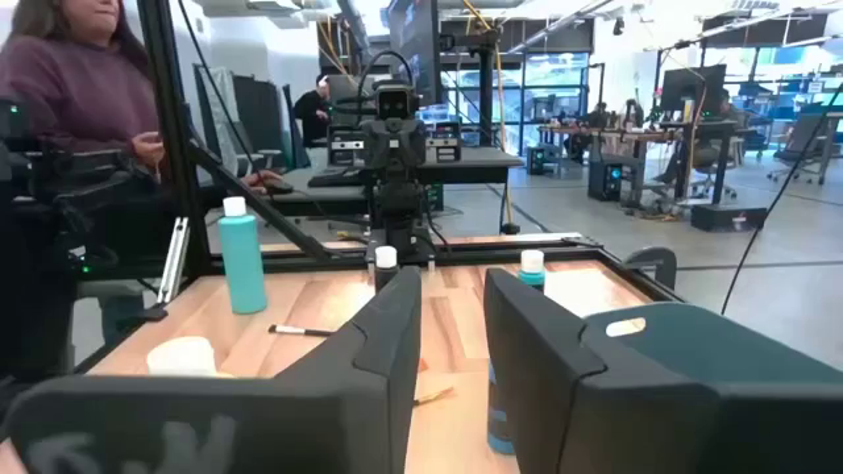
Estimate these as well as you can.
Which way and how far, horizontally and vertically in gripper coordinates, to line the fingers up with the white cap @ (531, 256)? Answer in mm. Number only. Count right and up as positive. 127, -147
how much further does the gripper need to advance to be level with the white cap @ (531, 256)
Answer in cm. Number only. 38.5
